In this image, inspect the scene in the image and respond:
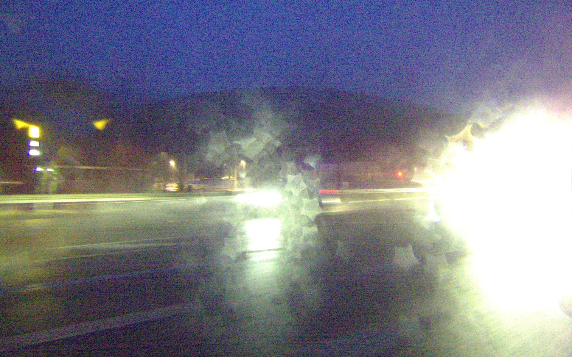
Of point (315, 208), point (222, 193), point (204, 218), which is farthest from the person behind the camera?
point (222, 193)

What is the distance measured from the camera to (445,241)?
23.9 feet

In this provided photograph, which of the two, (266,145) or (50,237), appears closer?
(50,237)

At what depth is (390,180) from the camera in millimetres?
31240

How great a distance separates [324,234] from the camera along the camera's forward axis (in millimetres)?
7854

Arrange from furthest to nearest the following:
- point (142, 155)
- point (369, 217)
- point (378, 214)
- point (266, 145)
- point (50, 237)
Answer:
point (266, 145) > point (142, 155) > point (378, 214) > point (369, 217) > point (50, 237)

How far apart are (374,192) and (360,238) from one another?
50.0 feet

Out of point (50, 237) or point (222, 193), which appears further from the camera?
point (222, 193)

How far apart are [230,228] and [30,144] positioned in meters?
48.2

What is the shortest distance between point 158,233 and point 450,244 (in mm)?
7295

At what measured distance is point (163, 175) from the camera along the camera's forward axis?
168 feet

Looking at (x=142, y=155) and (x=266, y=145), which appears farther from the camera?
(x=266, y=145)

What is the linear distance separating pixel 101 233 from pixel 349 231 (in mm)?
6601

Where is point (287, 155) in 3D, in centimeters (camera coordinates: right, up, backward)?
(-17, 396, -4713)

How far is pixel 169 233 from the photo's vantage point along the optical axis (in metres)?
7.68

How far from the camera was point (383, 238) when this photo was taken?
24.8 feet

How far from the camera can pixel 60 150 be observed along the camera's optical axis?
39.3 m

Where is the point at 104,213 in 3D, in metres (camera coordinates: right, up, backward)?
(-7.54, -1.28, -12.04)

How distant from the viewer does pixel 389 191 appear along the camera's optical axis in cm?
2348

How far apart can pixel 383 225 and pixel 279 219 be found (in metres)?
3.47

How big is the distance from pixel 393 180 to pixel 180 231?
2686 centimetres

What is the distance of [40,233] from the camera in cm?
745

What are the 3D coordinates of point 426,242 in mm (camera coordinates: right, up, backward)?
(3372, -1463, -7169)
